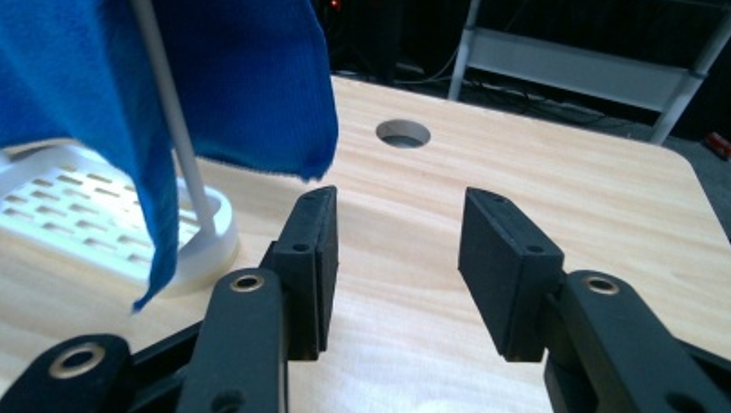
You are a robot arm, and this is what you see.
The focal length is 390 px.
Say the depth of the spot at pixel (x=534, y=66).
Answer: 1.409 m.
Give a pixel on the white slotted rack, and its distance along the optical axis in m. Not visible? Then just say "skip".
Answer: (x=85, y=214), 0.238 m
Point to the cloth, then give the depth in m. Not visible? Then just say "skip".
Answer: (x=237, y=71), 0.155 m
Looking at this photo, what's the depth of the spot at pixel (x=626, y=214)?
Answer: 0.287 m.
